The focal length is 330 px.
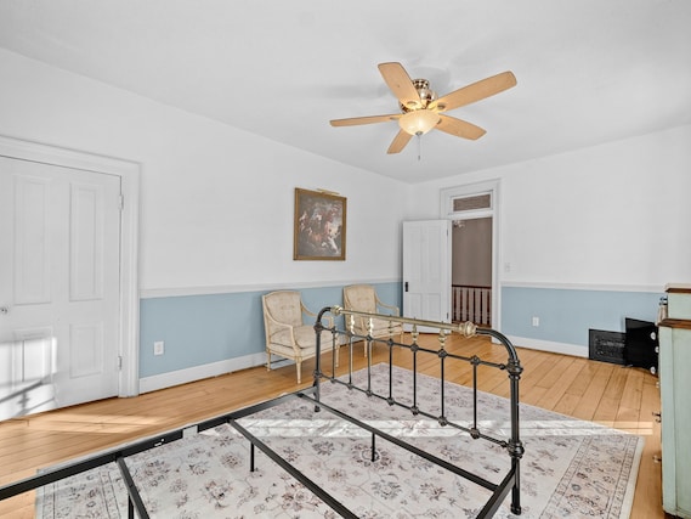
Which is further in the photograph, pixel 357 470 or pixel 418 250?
pixel 418 250

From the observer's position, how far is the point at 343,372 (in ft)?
11.8

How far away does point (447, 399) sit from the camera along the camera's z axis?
2.89 metres

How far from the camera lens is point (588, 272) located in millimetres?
4147

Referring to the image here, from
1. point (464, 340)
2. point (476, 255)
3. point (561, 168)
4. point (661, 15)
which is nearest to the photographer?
point (661, 15)

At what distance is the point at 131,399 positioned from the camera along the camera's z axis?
299cm

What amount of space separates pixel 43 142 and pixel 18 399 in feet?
6.41

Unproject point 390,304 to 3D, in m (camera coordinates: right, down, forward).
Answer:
(0.79, 0.78, 5.68)

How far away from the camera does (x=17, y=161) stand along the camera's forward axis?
259 cm

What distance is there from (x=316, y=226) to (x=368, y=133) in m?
1.42

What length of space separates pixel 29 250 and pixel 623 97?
507 centimetres

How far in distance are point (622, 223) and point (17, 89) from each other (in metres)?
6.01

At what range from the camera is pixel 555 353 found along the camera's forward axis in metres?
4.35

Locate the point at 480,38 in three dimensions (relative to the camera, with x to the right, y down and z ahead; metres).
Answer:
(0.89, -1.44, 2.12)

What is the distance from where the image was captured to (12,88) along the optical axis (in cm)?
254

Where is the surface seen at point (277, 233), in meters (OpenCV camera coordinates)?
(-0.82, -0.31, 4.10)

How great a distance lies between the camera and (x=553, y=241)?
443 cm

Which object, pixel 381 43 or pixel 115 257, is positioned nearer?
pixel 381 43

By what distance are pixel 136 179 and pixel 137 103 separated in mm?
681

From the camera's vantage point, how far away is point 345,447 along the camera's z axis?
220 cm

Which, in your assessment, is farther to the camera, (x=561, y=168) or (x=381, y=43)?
(x=561, y=168)

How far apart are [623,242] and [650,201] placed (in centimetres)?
53

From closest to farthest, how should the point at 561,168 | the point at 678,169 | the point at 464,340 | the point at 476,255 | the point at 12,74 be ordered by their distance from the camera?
the point at 12,74, the point at 678,169, the point at 561,168, the point at 464,340, the point at 476,255
